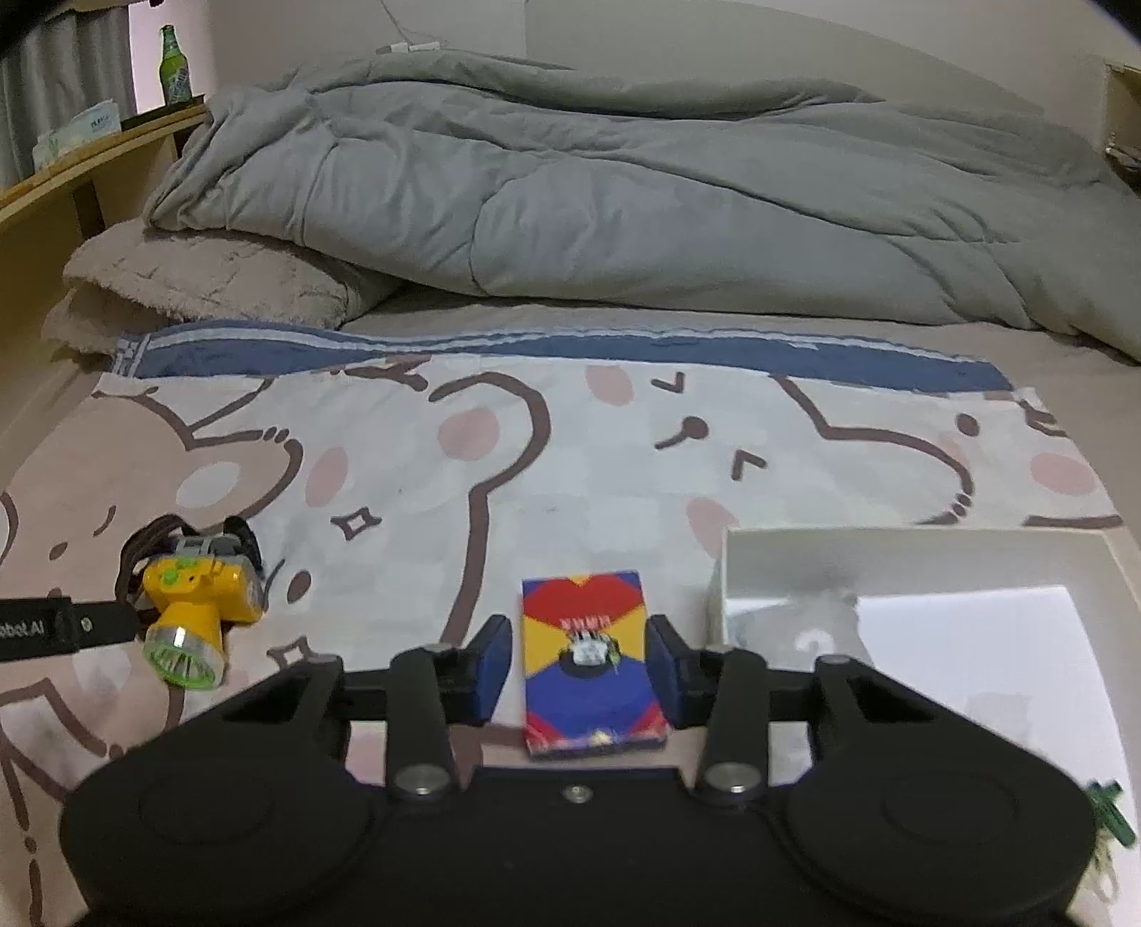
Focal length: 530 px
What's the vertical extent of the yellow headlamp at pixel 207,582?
4.7 centimeters.

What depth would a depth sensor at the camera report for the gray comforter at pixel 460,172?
48.8 centimeters.

